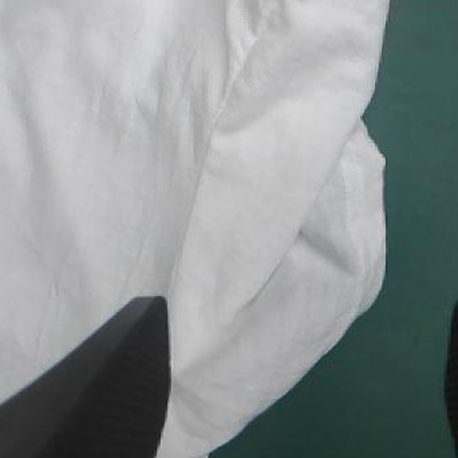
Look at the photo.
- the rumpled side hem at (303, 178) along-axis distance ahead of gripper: 13.0 cm
